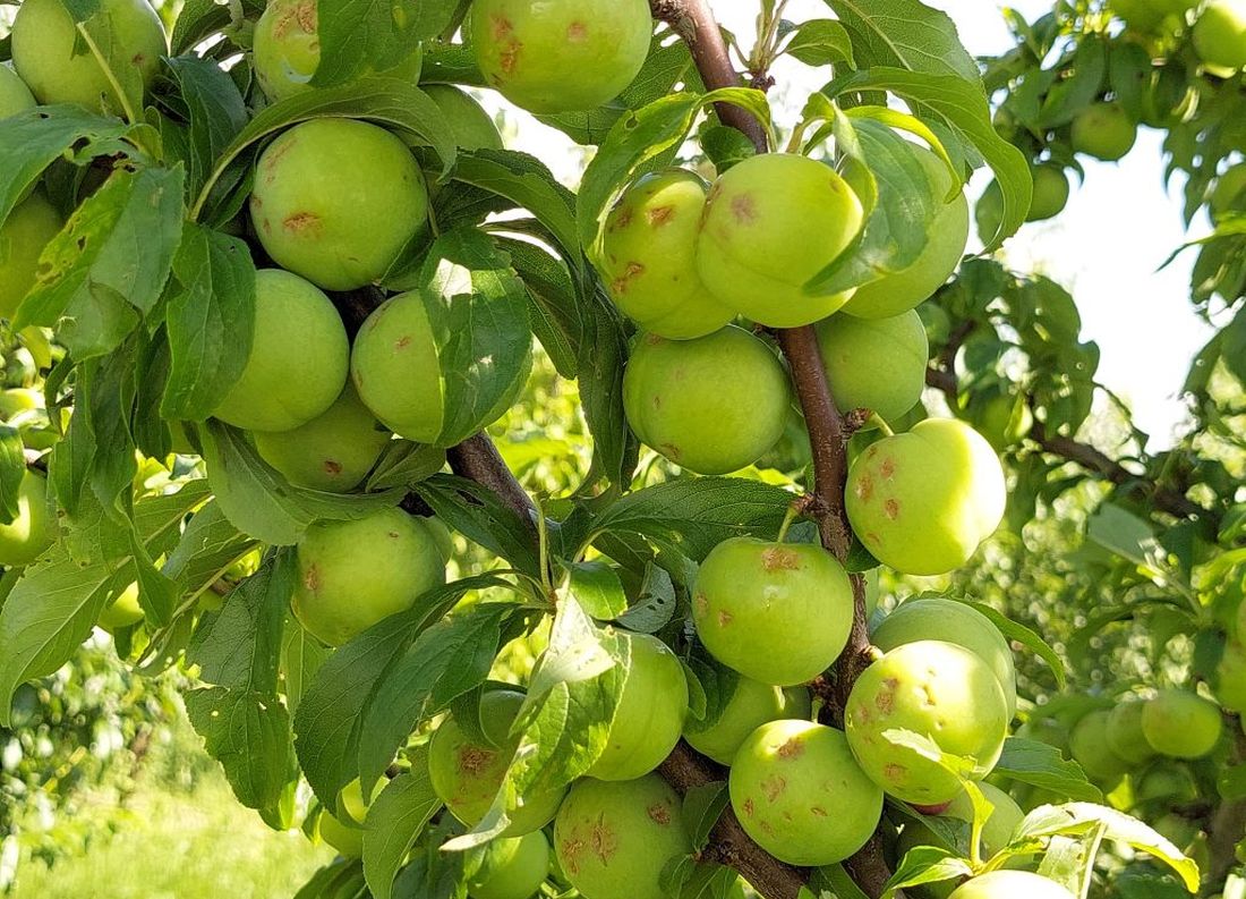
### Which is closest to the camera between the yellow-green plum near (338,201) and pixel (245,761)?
The yellow-green plum near (338,201).

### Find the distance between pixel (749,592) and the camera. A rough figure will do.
18 inches.

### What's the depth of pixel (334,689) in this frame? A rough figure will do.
19 inches.

